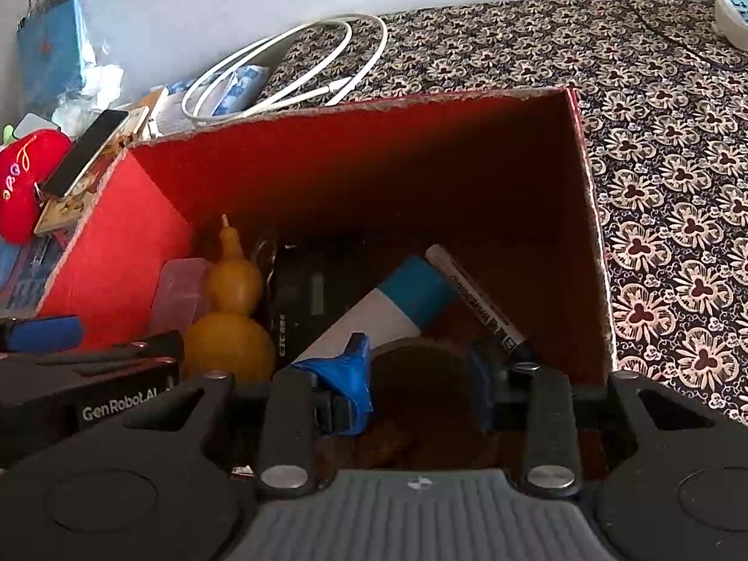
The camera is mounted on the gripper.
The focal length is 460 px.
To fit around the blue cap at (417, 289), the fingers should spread 4 cm.
